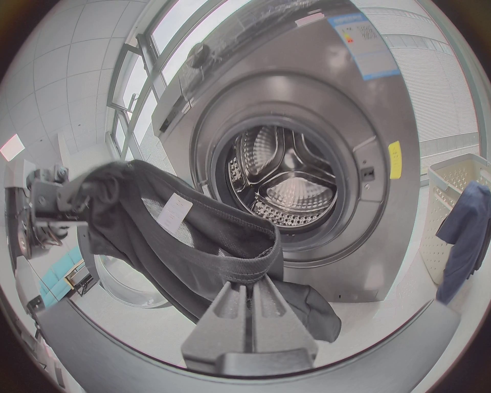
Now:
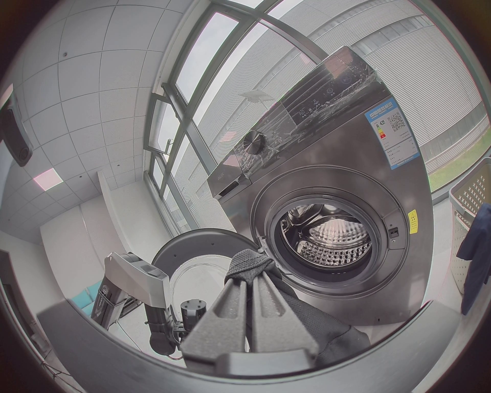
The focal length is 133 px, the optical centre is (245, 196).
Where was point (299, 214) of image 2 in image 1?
[257, 171]
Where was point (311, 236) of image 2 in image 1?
[268, 198]
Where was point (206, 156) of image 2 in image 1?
hidden
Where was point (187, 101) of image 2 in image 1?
[159, 53]
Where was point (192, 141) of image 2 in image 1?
[158, 96]
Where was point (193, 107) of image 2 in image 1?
[165, 59]
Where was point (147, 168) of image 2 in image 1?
[110, 129]
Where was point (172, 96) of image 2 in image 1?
[144, 47]
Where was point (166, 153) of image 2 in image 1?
[130, 110]
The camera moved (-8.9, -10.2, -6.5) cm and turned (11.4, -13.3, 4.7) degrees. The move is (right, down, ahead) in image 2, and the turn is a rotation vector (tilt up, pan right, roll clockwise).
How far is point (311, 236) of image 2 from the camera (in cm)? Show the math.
In image 1: (268, 198)
Lens distortion: too large to triangulate
Estimated depth ≈ 64.3 cm
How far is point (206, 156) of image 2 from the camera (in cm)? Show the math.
In image 1: hidden, so can't triangulate
Estimated depth ≈ 152.3 cm
